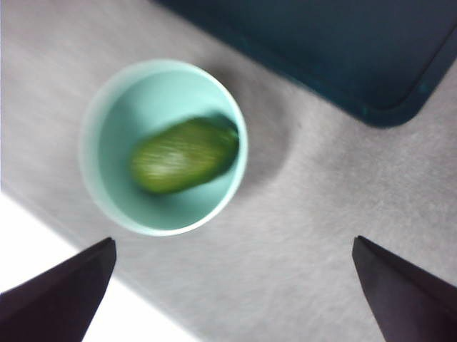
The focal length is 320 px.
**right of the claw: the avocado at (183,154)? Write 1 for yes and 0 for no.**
0

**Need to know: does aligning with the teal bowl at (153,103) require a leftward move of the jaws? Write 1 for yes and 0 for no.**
1

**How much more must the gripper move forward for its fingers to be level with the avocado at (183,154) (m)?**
0.113 meters

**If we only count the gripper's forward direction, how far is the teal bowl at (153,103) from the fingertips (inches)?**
6.2 inches

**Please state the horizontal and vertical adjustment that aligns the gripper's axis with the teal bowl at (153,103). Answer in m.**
left by 0.065 meters, then up by 0.028 meters

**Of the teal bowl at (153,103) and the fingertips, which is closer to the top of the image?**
the teal bowl at (153,103)

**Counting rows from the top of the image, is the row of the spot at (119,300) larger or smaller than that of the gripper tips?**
larger

